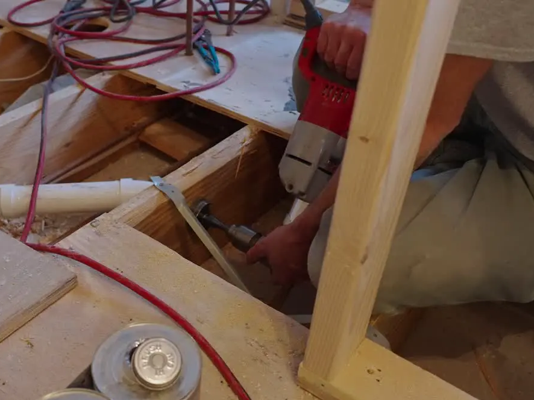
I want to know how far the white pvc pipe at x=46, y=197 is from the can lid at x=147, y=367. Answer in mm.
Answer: 617mm
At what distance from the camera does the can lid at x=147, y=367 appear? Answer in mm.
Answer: 742mm
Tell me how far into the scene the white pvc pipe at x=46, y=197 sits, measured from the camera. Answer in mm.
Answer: 1297mm
